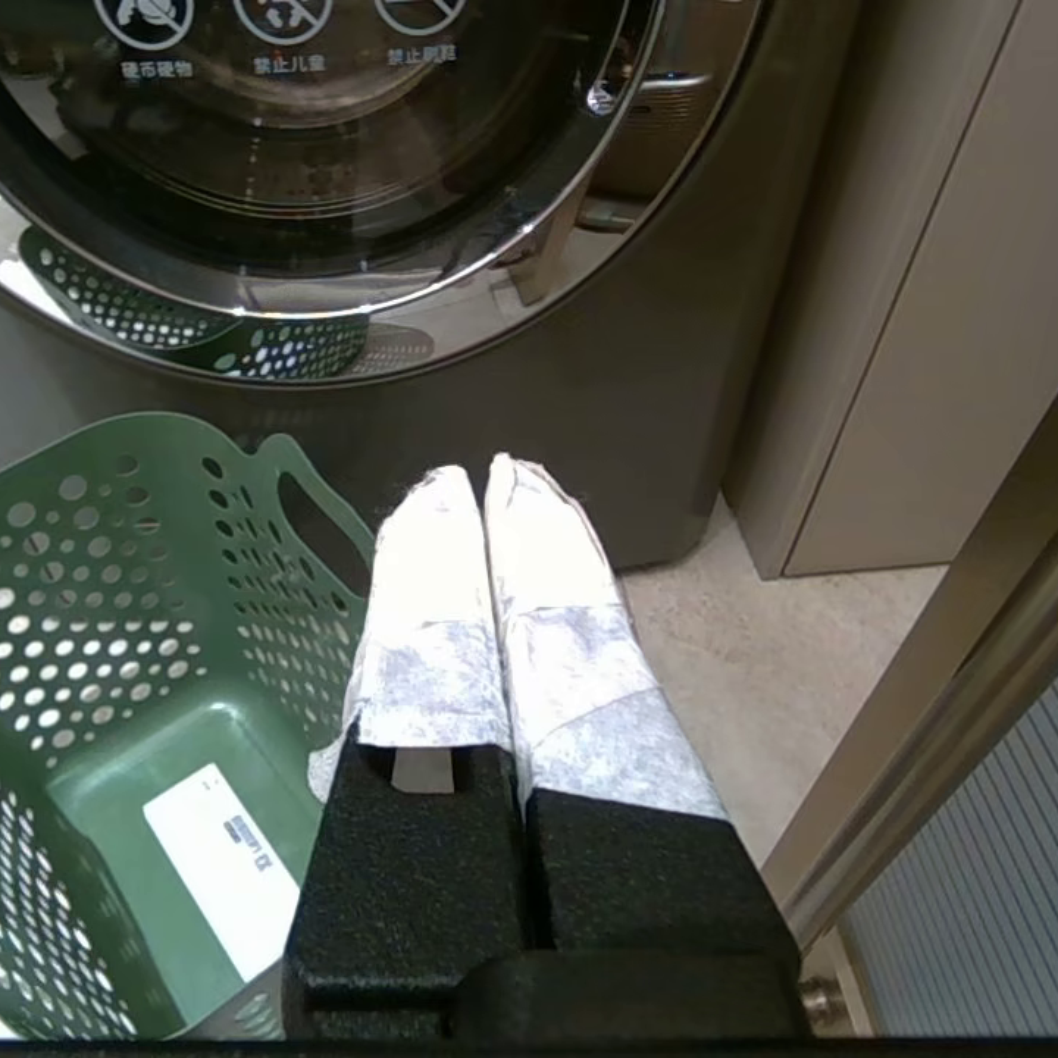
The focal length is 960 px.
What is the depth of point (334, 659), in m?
0.63
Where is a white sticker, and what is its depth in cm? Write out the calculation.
Location: (225, 861)
Edges: (191, 895), (271, 846)
Apparent span = √((271 - 191)² + (895 - 846)²) = 94 px
Real span ≈ 6.9 cm
Depth = focal length × real span / apparent span = 960 × 6.9 / 94 = 70.5 cm
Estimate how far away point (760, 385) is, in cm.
78.8
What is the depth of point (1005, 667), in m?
0.39
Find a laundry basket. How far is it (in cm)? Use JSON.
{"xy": [94, 622], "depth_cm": 72.2}
